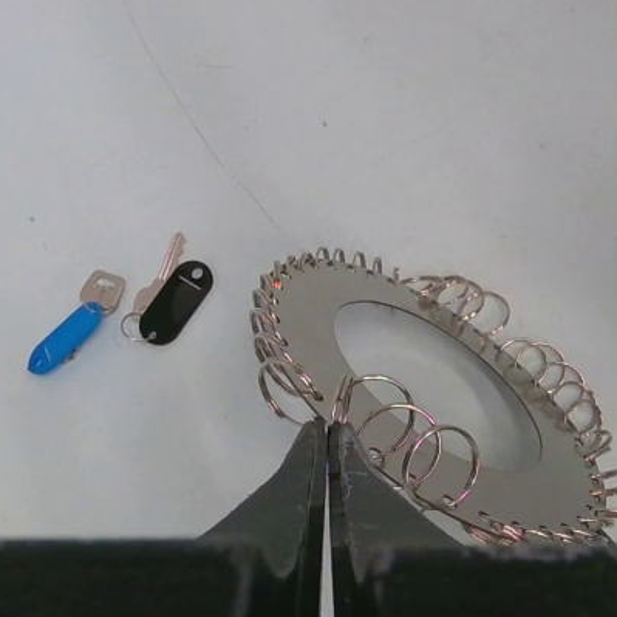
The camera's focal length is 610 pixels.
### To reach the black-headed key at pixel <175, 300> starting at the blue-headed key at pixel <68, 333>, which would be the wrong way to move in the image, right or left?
left

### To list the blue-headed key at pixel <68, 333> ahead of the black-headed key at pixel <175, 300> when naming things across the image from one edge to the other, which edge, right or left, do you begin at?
left

